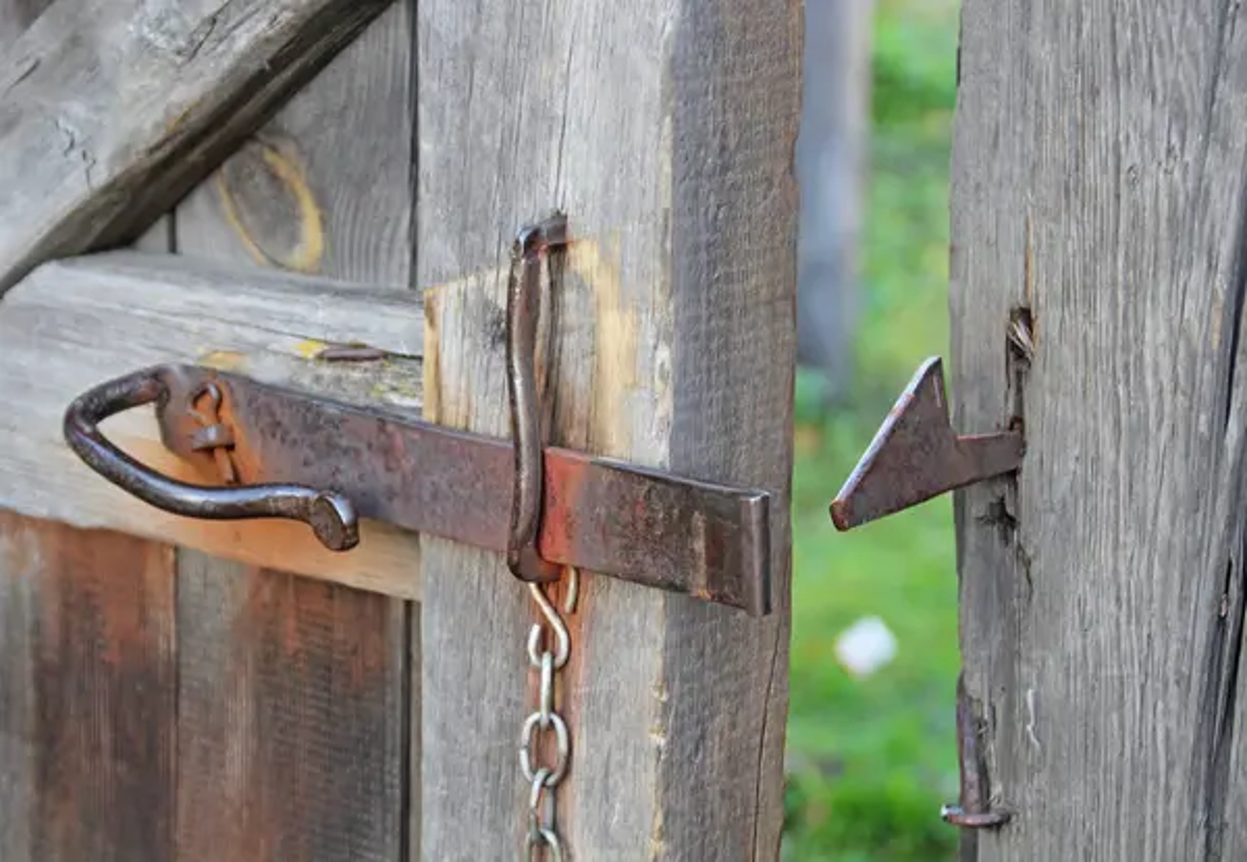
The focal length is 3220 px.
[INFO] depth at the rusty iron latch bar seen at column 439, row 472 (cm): 109.5
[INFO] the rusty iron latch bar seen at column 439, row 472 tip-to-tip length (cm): 24.0
